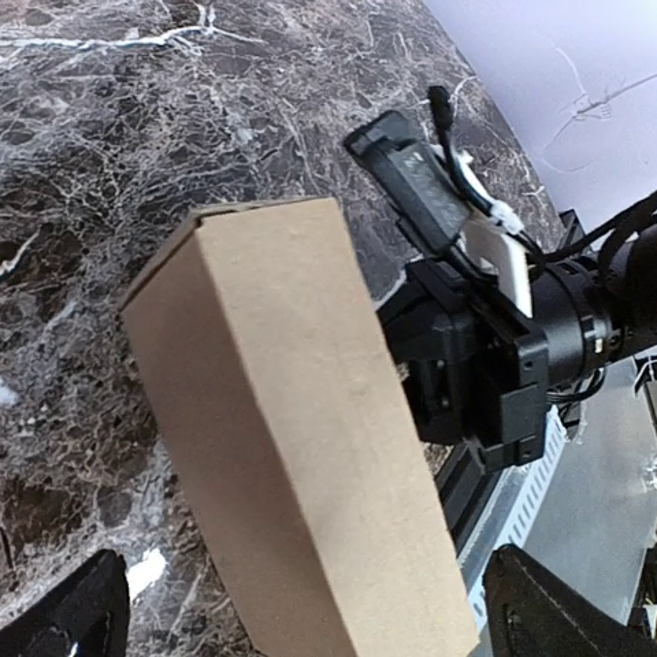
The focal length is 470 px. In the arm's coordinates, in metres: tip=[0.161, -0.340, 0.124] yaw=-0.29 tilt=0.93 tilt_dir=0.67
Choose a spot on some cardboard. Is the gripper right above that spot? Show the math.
Cardboard: at (273, 386)
Spot straight below the gripper: (149, 525)
Error right in the image ~ 0.006 m
Error up in the image ~ 0.048 m
Image right, in the arm's axes = (cos(yaw), sin(yaw)) = (cos(-0.29), sin(-0.29)) = (0.958, -0.286)
Image up, in the arm's axes = (-sin(yaw), cos(yaw)) = (0.286, 0.958)
Move = error right * image right + error up * image up = 0.006 * (0.958, -0.286) + 0.048 * (0.286, 0.958) = (0.019, 0.044) m
New position = tip + move = (0.161, -0.340) + (0.019, 0.044) = (0.180, -0.296) m
Distance to move = sqrt(0.019**2 + 0.044**2) = 0.048 m
Lined up (within 0.02 m)? 0.048 >= 0.02, so no
